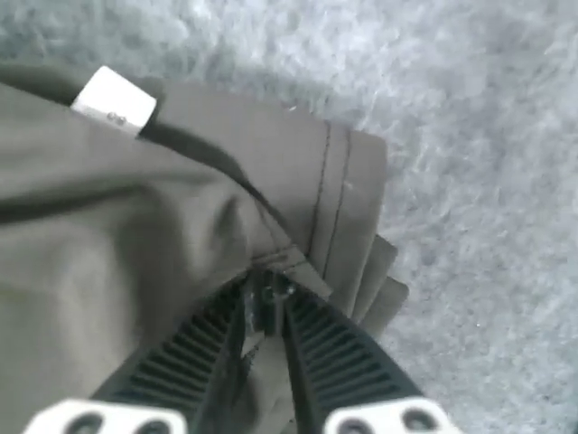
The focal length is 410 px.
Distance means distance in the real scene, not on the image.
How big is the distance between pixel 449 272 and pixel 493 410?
0.241 feet

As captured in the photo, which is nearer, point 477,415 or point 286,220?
point 286,220

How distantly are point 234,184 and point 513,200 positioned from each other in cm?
10.7

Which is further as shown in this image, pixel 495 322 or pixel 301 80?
pixel 495 322

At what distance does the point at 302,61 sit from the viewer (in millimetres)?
136

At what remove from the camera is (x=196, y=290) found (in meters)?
0.131

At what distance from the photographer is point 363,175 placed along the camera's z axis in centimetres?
13.4

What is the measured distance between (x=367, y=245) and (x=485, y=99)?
0.221 feet

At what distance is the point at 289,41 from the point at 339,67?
1.9 cm

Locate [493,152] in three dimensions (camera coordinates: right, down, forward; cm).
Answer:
(7.2, -2.4, 15.1)

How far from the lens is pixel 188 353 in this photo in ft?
0.304

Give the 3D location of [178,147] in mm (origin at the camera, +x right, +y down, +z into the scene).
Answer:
(-36, -21, 122)

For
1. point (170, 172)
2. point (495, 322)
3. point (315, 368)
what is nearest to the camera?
point (315, 368)

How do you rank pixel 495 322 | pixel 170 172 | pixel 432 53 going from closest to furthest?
pixel 170 172, pixel 432 53, pixel 495 322

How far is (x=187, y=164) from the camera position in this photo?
119mm

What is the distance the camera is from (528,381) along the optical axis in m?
0.181

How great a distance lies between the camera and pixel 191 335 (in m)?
0.098

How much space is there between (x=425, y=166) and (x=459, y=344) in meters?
0.079

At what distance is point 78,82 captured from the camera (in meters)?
0.111

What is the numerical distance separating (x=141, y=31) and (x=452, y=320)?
157 millimetres

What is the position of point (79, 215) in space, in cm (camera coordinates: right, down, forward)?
(-6.1, -0.1, 11.5)

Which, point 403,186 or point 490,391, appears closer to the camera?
point 403,186

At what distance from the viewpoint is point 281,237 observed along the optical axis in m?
0.134
